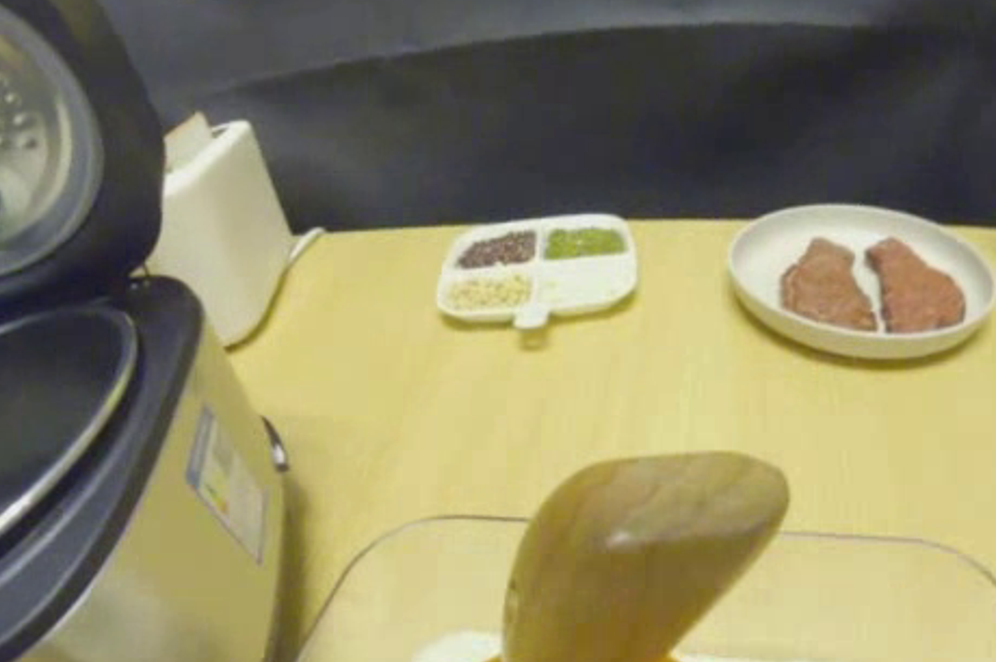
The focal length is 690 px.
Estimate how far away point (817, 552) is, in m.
0.305
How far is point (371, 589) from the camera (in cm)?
32.4
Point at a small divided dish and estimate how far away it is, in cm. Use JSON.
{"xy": [535, 269], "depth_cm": 55.8}
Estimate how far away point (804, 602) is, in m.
0.281
